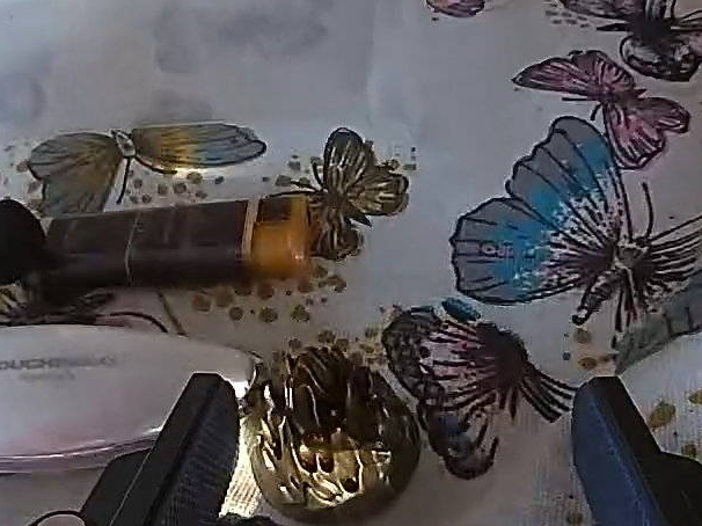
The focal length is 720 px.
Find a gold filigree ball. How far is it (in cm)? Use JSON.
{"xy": [329, 438], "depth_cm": 12.5}
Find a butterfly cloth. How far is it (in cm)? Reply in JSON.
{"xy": [652, 194], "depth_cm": 18.2}
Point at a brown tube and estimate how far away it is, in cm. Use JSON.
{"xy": [178, 241], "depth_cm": 16.7}
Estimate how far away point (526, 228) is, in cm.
17.6
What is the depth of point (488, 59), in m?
0.231
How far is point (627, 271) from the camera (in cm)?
16.3
